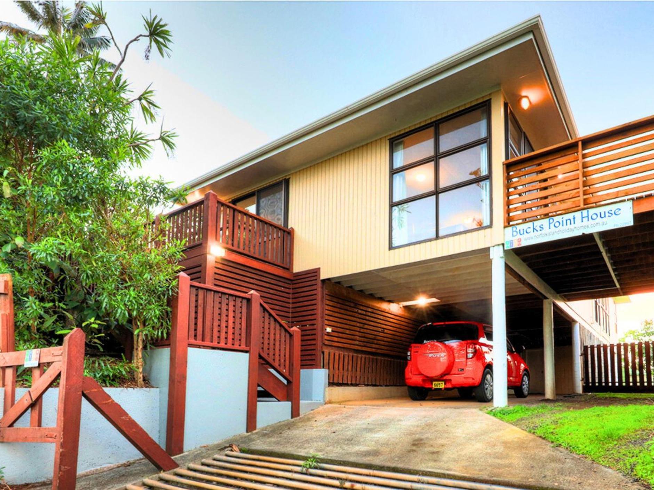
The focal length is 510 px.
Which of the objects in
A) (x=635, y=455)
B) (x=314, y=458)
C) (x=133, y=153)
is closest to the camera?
(x=635, y=455)

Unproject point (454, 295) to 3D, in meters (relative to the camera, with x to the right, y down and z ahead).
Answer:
(3.14, 1.24, 12.56)

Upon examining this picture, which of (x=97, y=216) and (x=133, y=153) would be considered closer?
(x=97, y=216)

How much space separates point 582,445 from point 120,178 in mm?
6637

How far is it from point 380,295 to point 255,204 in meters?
4.00

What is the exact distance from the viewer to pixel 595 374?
13817 millimetres

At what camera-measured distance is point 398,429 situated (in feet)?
22.4

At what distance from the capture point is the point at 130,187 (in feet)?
24.1

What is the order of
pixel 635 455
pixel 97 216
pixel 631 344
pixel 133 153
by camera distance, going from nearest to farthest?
pixel 635 455
pixel 97 216
pixel 133 153
pixel 631 344

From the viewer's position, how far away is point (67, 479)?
4619 millimetres

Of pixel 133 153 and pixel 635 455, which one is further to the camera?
pixel 133 153

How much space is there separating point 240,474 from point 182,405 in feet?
5.05

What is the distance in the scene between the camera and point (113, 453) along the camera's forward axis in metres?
6.12

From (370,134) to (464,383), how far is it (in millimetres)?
5296

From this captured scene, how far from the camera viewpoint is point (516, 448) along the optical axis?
219 inches

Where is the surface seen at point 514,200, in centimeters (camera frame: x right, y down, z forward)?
(310, -74, 844)

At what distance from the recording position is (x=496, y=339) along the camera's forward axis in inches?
324

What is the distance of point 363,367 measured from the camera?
38.6 feet

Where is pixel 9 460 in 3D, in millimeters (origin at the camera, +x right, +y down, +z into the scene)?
(-3196, 2179, 5112)

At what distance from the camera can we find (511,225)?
8.34 m

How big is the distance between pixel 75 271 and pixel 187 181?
7.20 metres

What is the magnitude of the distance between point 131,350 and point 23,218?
7.48ft

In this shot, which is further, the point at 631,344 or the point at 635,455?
the point at 631,344
